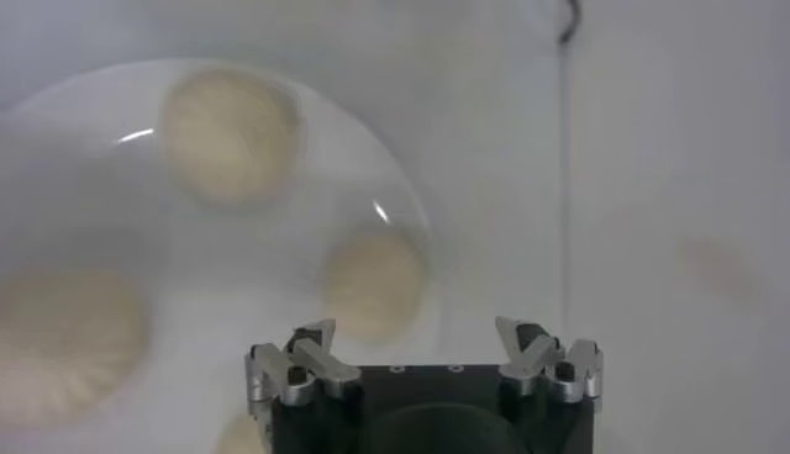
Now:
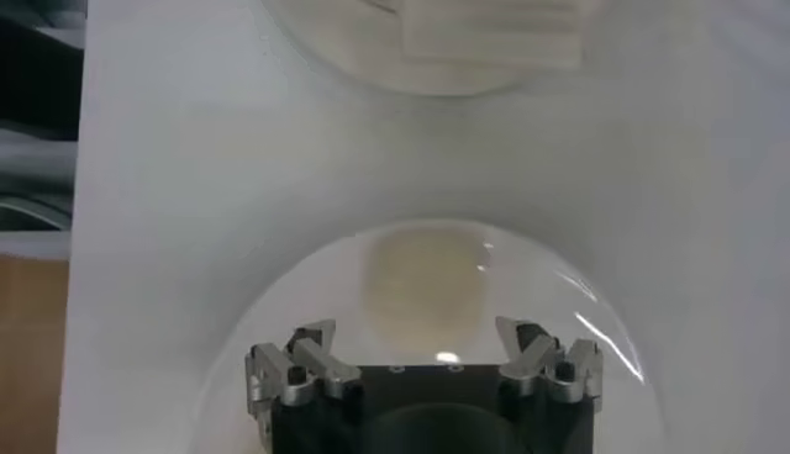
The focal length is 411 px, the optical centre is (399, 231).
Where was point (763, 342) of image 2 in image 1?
[502, 227]
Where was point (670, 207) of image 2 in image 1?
[446, 115]
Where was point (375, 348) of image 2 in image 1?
[167, 197]
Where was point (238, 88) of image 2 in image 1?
out of view
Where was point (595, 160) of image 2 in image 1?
[390, 64]
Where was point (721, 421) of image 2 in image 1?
[473, 284]
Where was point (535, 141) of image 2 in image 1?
[340, 34]
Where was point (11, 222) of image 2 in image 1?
out of view
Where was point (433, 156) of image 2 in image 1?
[242, 23]
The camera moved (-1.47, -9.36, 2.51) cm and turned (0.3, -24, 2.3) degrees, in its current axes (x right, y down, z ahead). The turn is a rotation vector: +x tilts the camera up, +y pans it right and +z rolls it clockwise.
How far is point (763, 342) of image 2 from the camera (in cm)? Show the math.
Same point in image 1: (502, 227)
Lens distortion: small
Corrected for the turn = (502, 227) rotated by (-0.3, 24, -2.3) degrees = (721, 219)
Disparity in y = 219 - 342 = -123 px
Pixels from centre = 219 - 231 = -12 px
Depth = (focal length × move down - pixels from centre × move ahead) / disparity = (411 × (-9.36) - (-12) × 2.51) / (-123) = (-3846.96 - (-30.12)) / (-123) = -3816.84 / (-123) = 31.0 cm
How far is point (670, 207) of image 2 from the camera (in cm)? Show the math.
Same point in image 1: (446, 115)
Lens distortion: small
Corrected for the turn = (446, 115) rotated by (-0.3, 24, -2.3) degrees = (635, 94)
Disparity in y = 94 - 207 = -113 px
Pixels from centre = 94 - 231 = -137 px
Depth = (focal length × move down - pixels from centre × move ahead) / disparity = (411 × (-9.36) - (-137) × 2.51) / (-113) = (-3846.96 - (-343.87)) / (-113) = -3503.09 / (-113) = 31.0 cm
